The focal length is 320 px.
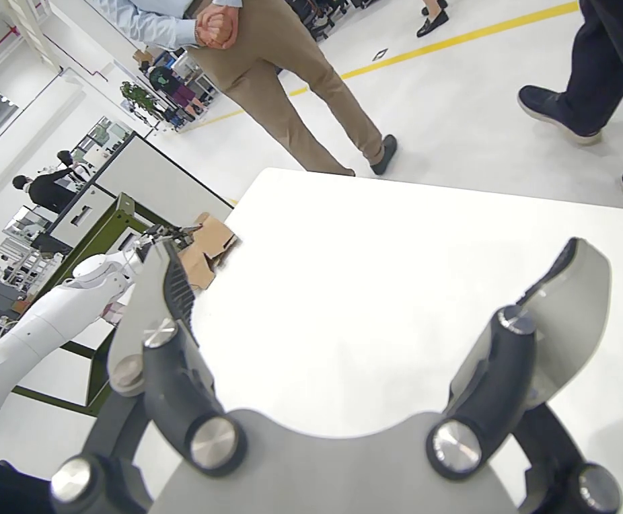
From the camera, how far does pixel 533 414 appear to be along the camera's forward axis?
7.5cm

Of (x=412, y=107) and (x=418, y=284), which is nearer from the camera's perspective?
(x=418, y=284)

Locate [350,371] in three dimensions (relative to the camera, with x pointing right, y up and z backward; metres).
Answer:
(0.042, -0.126, -0.364)

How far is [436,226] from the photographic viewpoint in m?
0.37

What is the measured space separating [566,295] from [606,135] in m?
1.24

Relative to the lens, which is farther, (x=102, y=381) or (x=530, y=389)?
(x=102, y=381)

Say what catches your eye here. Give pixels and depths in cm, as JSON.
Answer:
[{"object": "carton", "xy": [211, 245], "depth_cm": 73.5}]

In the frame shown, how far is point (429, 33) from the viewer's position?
2029 mm

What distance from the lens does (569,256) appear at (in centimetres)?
7.5

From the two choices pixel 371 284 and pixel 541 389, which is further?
pixel 371 284

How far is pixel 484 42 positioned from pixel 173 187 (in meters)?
1.88

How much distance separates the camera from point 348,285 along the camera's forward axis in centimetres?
43.0

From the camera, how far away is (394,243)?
16.11 inches

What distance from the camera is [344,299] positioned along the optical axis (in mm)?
424

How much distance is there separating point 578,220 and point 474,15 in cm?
232.2

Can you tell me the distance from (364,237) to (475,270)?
0.581 feet

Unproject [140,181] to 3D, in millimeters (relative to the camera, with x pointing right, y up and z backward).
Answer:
(-846, 375, -1621)

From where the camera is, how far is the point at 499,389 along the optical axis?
2.53 inches
